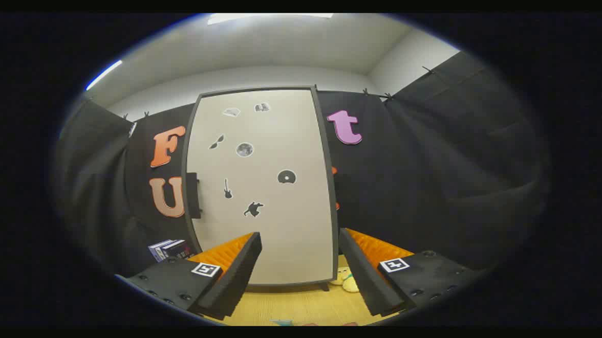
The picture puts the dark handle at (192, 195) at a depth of 382 millimeters.
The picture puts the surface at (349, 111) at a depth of 975 millimeters.
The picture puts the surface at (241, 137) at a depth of 449 millimeters.
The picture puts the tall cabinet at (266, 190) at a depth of 431 millimeters.
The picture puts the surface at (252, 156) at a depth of 443 millimeters.
